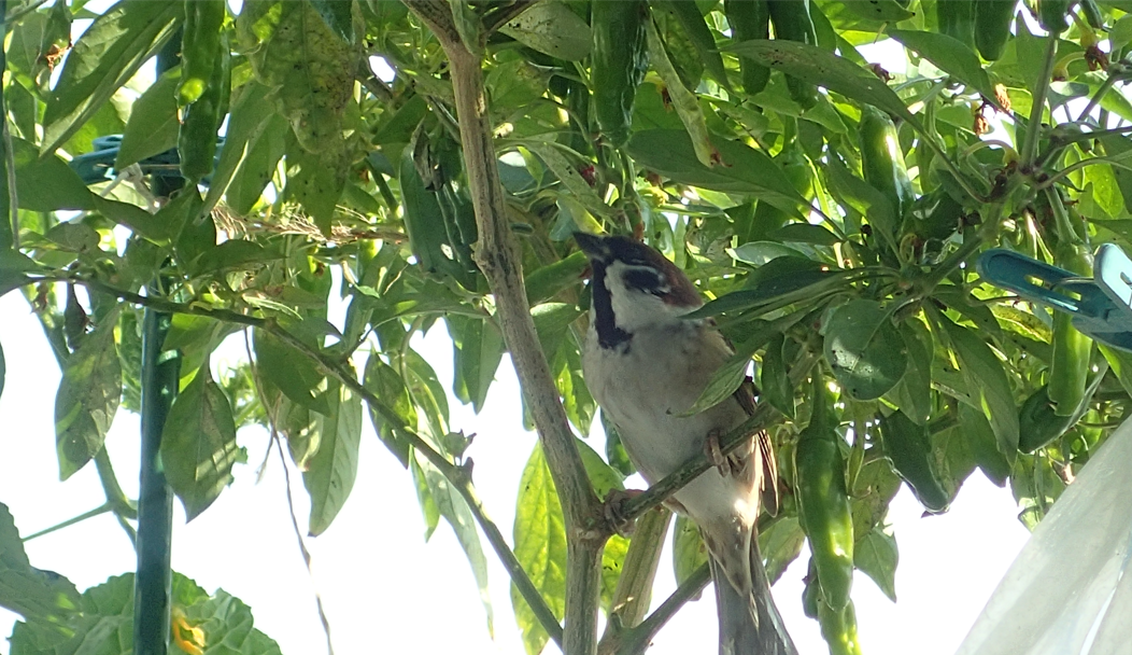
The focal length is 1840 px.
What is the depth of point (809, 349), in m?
0.53
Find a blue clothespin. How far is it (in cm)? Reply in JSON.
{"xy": [149, 166], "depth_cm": 58.9}
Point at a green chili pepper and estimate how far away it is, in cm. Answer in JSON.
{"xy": [825, 500], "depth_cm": 53.1}
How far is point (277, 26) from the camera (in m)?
0.50
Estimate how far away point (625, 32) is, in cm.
47.8
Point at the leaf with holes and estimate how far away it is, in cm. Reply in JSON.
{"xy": [87, 398], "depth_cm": 57.6}
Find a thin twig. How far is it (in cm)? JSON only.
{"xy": [390, 417], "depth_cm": 58.3}
